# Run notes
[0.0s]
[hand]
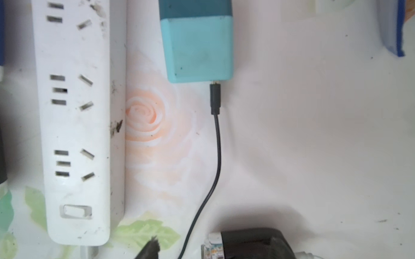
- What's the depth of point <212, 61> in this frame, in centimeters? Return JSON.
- {"estimate_cm": 12.4}
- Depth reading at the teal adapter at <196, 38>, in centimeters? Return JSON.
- {"estimate_cm": 12.0}
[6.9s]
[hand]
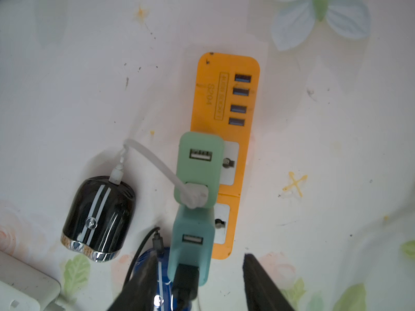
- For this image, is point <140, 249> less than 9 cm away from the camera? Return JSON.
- {"estimate": false}
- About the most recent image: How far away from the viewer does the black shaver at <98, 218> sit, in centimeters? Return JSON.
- {"estimate_cm": 15.6}
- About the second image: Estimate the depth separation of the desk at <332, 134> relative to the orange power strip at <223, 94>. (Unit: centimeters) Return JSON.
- {"estimate_cm": 3.3}
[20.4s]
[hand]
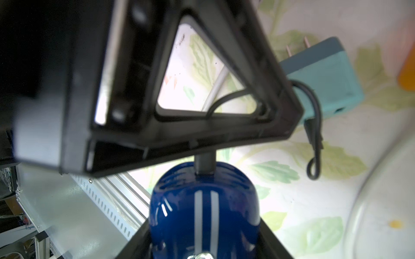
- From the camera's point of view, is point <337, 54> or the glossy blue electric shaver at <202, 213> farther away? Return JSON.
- {"estimate": "point <337, 54>"}
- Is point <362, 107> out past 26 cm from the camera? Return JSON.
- {"estimate": false}
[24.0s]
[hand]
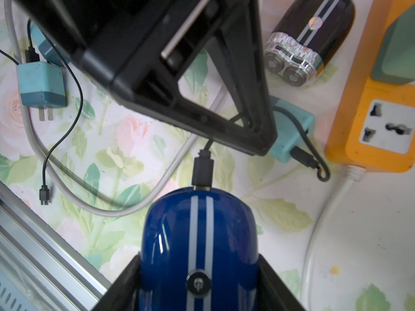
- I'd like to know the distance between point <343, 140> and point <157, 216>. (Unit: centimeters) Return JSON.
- {"estimate_cm": 16.3}
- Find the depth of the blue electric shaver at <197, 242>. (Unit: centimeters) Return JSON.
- {"estimate_cm": 6.5}
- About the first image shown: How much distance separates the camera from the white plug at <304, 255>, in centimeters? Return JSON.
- {"estimate_cm": 17.4}
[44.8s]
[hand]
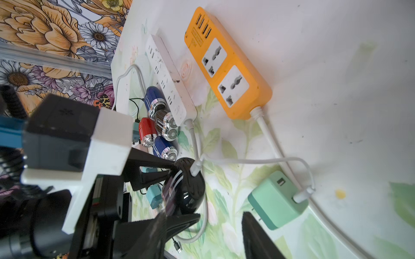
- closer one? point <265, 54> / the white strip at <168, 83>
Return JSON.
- {"estimate": "point <265, 54>"}
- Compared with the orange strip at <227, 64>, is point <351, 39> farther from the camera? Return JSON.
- {"estimate": false}
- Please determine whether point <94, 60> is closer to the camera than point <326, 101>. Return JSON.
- {"estimate": false}
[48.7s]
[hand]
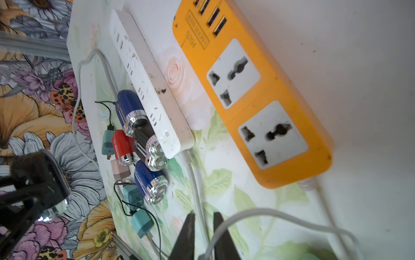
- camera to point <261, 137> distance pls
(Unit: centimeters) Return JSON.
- {"estimate_cm": 10.2}
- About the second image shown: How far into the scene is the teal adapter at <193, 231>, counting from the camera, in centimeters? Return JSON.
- {"estimate_cm": 10.4}
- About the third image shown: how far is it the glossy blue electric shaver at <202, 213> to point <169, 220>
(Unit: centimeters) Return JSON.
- {"estimate_cm": 1.4}
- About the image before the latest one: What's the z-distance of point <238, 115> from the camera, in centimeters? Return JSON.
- {"estimate_cm": 16.9}
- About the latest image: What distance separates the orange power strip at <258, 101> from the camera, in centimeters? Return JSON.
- {"estimate_cm": 9.9}
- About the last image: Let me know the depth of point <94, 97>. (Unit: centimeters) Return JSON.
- {"estimate_cm": 44.6}
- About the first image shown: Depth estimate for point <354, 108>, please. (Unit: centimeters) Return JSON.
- {"estimate_cm": 15.6}
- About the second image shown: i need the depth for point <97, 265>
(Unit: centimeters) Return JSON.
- {"estimate_cm": 19.1}
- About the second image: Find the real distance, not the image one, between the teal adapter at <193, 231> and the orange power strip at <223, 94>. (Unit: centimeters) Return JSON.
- {"estimate_cm": 10.2}
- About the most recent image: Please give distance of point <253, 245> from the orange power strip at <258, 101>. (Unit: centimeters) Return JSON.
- {"estimate_cm": 15.0}
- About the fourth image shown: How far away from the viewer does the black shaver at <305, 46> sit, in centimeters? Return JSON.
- {"estimate_cm": 15.4}
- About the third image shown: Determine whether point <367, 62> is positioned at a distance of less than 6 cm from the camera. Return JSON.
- {"estimate": false}
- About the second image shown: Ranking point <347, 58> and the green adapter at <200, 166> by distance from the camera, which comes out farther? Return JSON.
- {"estimate": "point <347, 58>"}
